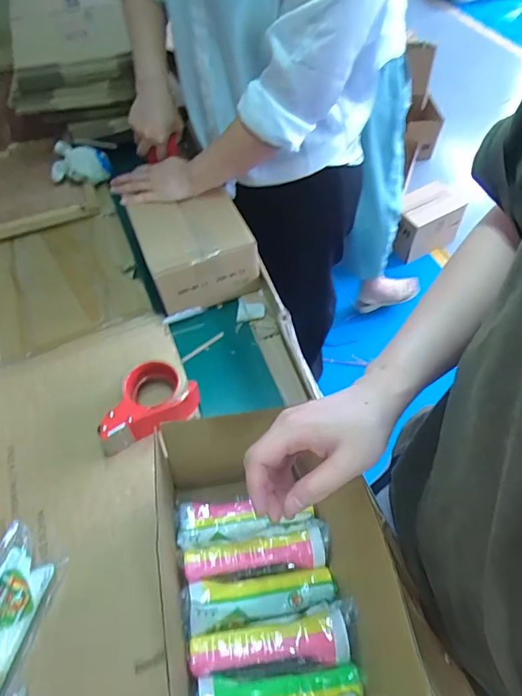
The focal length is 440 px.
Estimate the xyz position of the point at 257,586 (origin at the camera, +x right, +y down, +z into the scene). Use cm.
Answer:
(-0.3, 26.0, 47.9)

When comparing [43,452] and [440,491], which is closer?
[440,491]

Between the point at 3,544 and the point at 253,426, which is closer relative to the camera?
the point at 253,426

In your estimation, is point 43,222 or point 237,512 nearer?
point 237,512

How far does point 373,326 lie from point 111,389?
43.31 inches

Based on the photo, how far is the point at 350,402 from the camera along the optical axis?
0.339m

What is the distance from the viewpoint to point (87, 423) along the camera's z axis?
66.4 cm

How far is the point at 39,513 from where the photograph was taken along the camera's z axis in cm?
58.2

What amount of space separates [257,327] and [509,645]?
54.7 centimetres

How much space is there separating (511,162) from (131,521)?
56.6 cm

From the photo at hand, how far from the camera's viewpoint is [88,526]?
1.850 feet

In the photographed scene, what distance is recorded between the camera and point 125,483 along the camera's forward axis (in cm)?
60.4

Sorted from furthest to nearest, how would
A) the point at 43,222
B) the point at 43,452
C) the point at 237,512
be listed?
the point at 43,222 > the point at 43,452 > the point at 237,512

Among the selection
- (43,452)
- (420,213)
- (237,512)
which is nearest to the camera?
(237,512)

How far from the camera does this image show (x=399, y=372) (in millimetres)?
350

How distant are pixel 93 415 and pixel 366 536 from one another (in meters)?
0.428

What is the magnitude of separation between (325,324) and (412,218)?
67.5 centimetres

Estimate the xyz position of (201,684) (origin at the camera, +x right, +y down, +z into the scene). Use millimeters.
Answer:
(-57, 327, 426)

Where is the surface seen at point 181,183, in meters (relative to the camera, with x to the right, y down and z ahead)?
(-0.141, -0.293, 0.779)

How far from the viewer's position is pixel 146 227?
732 millimetres

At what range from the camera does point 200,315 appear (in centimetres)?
75.7

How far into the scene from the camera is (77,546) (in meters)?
0.546

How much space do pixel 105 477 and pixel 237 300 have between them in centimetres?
35.6
